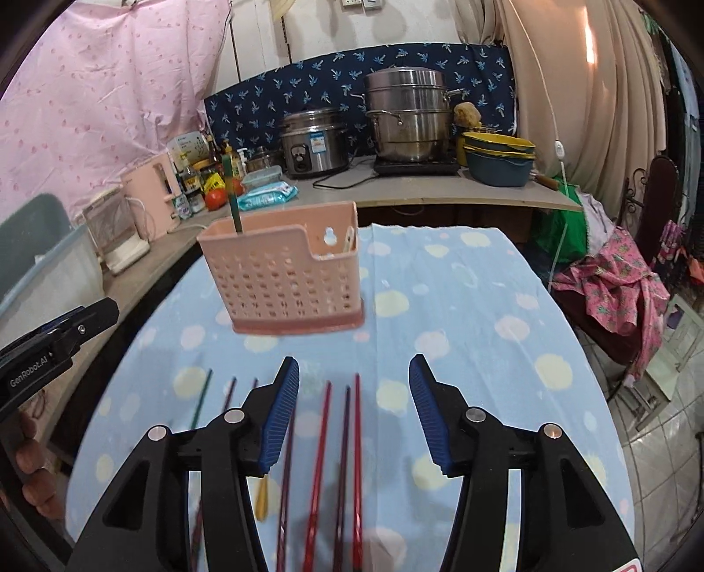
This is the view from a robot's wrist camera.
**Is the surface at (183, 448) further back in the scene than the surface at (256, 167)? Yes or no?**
no

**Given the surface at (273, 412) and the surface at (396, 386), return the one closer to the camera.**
the surface at (273, 412)

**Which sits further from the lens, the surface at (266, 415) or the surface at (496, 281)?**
the surface at (496, 281)

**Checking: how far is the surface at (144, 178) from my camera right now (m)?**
around 0.564 m

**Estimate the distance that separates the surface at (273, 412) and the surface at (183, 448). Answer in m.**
around 0.034 m

